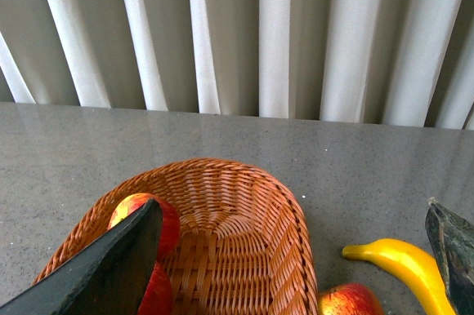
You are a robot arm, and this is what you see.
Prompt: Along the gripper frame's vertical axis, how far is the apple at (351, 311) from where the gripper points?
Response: 173 millimetres down

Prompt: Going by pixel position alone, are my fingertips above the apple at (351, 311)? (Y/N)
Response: Y

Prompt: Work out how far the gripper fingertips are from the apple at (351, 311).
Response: 199 millimetres

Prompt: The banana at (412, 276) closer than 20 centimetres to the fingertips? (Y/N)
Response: N

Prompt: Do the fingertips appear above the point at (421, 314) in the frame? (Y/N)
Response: Y

